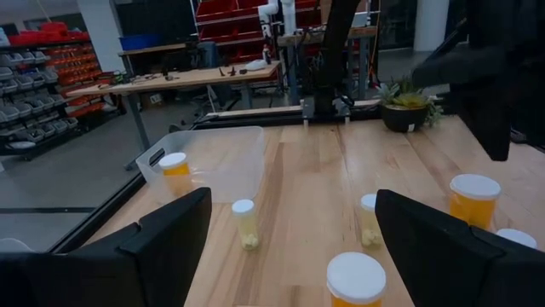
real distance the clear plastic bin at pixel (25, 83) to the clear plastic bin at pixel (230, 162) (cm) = 429.0
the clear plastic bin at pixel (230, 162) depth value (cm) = 58.2
